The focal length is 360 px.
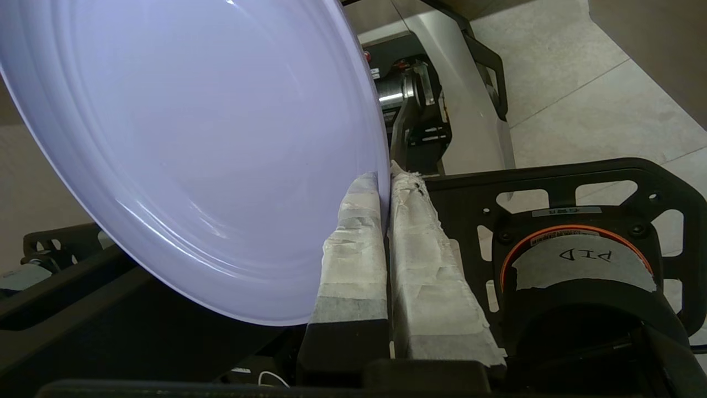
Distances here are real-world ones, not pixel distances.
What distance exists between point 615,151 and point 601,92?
0.654 ft

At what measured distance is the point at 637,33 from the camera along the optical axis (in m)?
0.54

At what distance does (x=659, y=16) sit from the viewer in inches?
17.07

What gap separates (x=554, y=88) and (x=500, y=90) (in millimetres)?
250

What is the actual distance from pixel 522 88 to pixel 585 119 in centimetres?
20.6

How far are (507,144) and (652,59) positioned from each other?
17.58 inches

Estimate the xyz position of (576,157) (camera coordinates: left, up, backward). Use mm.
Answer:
(-692, 129, -1114)

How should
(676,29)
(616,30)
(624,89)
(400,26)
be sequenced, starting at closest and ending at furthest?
(676,29) < (616,30) < (400,26) < (624,89)

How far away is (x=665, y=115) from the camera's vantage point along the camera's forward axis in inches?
38.68

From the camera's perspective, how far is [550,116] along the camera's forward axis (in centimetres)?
107.1

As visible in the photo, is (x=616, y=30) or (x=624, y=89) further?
(x=624, y=89)

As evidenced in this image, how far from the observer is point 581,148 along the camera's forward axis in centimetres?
109.6

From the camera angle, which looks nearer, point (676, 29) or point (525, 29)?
point (676, 29)

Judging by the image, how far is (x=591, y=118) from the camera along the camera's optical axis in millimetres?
1040

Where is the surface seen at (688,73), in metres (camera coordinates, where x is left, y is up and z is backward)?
(-0.375, 0.140, -0.402)

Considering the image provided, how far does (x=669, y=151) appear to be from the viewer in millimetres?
1033

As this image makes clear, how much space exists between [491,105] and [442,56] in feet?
0.57

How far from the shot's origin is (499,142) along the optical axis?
90.6cm

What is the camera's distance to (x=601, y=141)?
1069 millimetres

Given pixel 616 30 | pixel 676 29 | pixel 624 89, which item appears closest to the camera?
pixel 676 29

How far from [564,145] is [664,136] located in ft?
0.82

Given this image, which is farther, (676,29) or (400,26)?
(400,26)

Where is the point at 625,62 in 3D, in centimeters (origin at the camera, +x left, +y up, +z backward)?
(-70.9, 35.7, -93.3)
